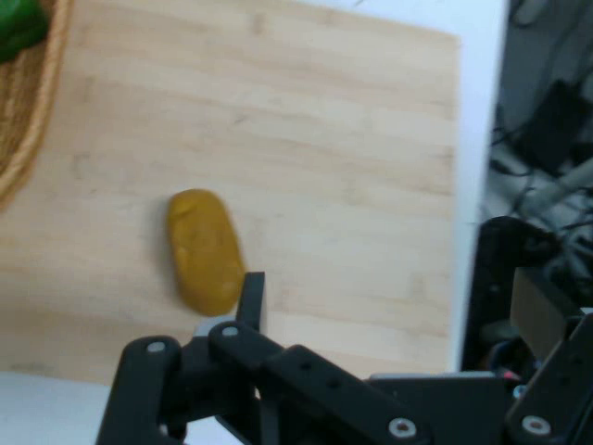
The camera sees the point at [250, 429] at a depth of 14 centimetres.
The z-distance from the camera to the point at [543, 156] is 125 centimetres.
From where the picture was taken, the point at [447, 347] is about 43 centimetres away.
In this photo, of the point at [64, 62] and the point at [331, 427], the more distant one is the point at [64, 62].
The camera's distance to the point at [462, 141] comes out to 50 centimetres.
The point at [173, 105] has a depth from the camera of 46 centimetres.
